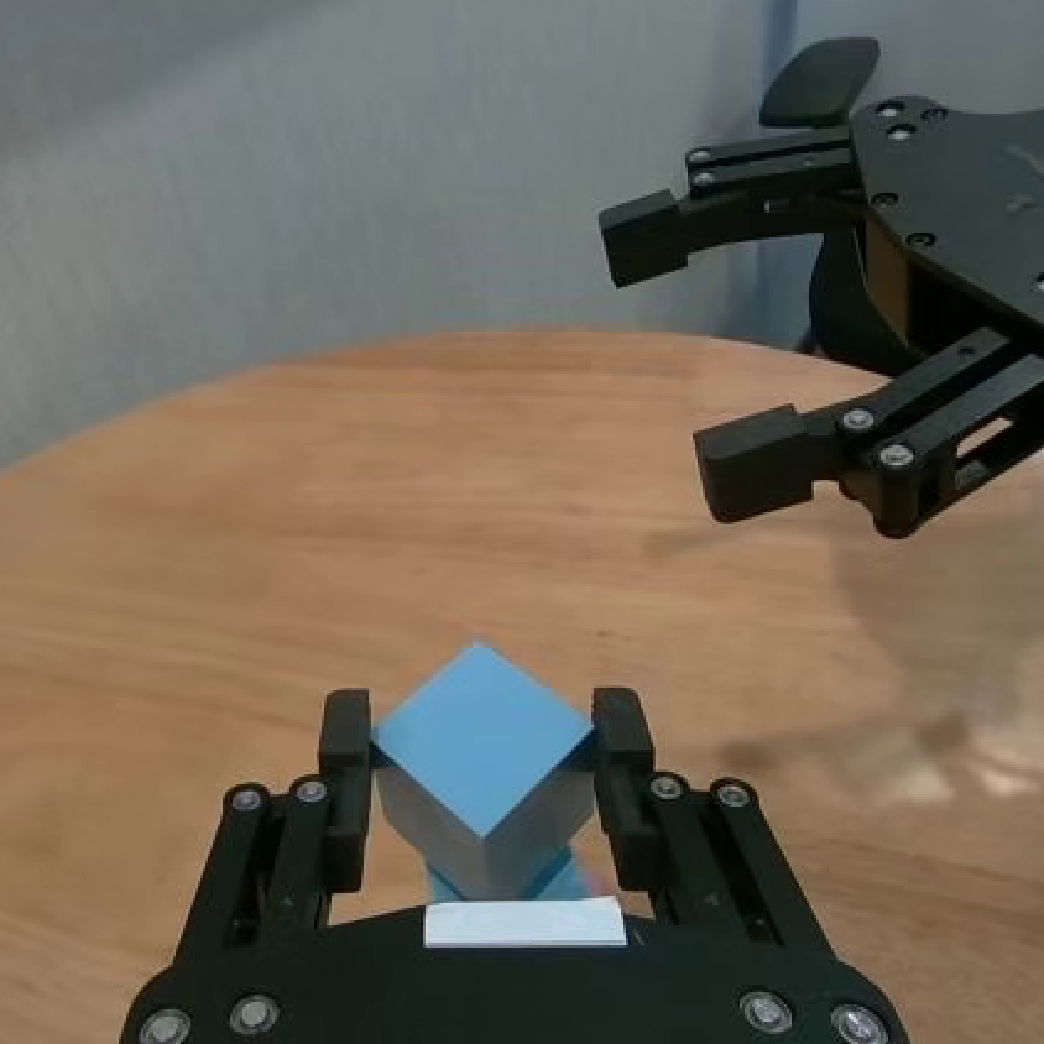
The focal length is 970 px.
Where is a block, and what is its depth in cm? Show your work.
Position in the image: (486, 753)
Edges: (410, 695), (562, 847)
Size in the image = sqrt((562 - 410)**2 + (847 - 695)**2) = 215 px
True size ~ 3.9 cm
Depth = focal length * true size / size in the image = 970 * 3.9 / 215 = 17.6 cm
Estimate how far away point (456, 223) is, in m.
0.745
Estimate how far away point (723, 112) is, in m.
1.116
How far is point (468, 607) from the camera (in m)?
0.333
